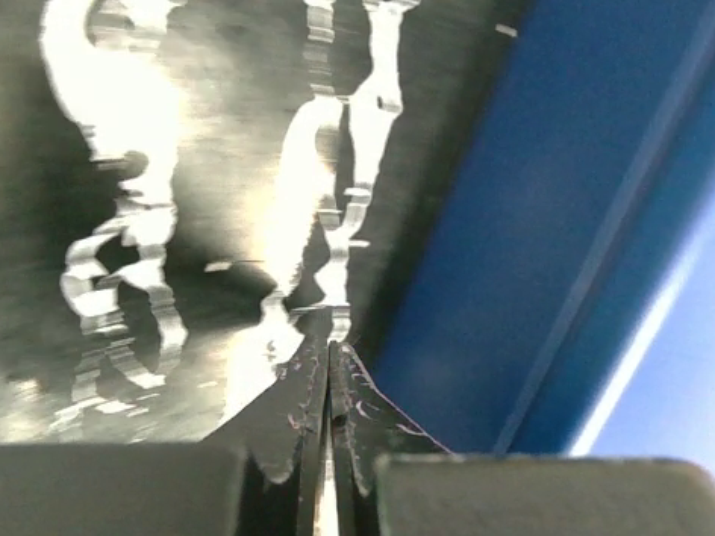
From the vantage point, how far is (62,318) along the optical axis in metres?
0.127

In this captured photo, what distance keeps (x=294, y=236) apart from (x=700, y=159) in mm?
92

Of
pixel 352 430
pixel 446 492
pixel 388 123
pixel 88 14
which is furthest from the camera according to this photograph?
pixel 388 123

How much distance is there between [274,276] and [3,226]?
0.205 ft

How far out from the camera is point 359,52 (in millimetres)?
142

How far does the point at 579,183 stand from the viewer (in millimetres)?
140

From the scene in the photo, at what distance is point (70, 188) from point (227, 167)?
34 millimetres

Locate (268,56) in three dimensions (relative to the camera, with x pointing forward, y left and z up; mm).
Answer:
(131, 20, 47)

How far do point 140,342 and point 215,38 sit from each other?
0.234 feet

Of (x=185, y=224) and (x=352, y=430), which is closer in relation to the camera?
(x=352, y=430)

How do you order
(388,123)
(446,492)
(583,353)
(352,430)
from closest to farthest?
(446,492) → (352,430) → (583,353) → (388,123)

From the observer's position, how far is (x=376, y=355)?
180 mm

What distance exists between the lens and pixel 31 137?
112 mm

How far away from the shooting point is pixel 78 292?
127 millimetres

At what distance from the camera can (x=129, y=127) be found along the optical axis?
0.121m

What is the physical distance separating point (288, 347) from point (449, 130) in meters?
0.074

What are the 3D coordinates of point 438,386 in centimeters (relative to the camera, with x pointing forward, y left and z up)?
(16.0, -2.2, -3.2)

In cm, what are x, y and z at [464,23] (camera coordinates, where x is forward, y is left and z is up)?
(15.5, -2.8, 6.4)

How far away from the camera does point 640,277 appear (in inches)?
4.93

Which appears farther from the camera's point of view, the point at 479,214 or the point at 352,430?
the point at 479,214

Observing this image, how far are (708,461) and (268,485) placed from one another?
16.7 cm

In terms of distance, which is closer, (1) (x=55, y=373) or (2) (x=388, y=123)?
(1) (x=55, y=373)

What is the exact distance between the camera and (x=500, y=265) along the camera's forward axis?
153mm
